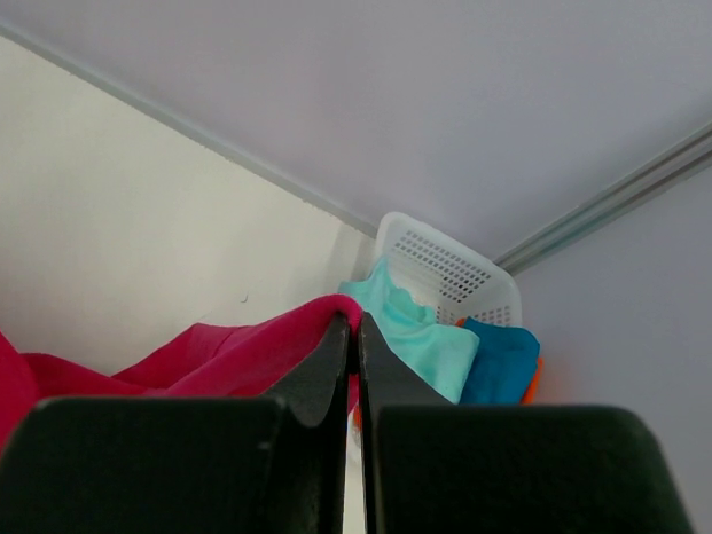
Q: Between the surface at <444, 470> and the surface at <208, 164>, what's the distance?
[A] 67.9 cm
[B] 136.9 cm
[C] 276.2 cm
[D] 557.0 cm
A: [A]
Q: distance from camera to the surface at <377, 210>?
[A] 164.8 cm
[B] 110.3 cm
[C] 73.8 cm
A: [C]
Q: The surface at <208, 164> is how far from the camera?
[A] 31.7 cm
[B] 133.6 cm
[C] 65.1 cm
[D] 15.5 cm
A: [C]
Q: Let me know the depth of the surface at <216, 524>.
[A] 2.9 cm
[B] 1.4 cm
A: [A]
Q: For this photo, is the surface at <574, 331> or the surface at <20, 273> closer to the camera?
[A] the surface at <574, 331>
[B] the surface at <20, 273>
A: [B]
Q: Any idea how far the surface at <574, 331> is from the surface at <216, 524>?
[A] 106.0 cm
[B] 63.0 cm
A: [B]
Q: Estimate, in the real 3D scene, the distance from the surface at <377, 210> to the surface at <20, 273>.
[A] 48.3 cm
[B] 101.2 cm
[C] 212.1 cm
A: [A]
